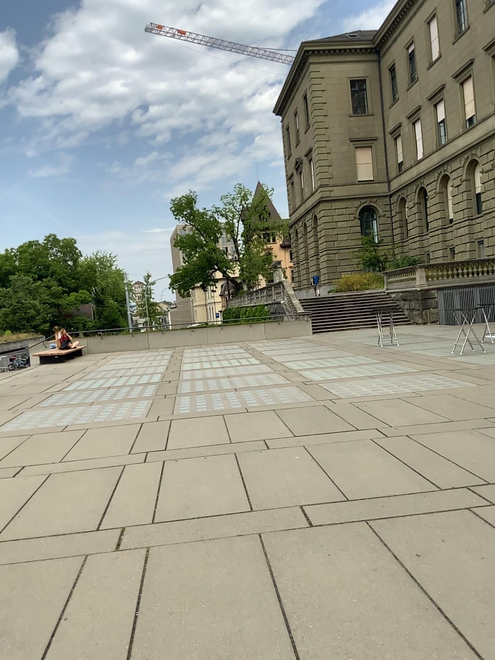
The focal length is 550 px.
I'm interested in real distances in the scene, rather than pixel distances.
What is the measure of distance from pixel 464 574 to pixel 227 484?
2.25 metres

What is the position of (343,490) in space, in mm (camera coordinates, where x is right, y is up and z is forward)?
(750, -1286, 4367)

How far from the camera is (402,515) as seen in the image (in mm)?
3799

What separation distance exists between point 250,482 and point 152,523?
1.05 metres

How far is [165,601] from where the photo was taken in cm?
293

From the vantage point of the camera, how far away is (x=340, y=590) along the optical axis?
2902mm

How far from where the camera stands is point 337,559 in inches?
128

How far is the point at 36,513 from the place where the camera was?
14.3ft

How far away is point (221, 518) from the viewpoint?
4.01 meters

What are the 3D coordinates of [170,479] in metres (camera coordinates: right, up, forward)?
(-0.71, -1.38, 5.00)

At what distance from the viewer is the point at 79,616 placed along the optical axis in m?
2.84

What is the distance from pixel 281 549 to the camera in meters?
3.44

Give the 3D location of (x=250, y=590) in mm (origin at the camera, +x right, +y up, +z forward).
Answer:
(9, -1419, 2973)

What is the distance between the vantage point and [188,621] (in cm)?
273
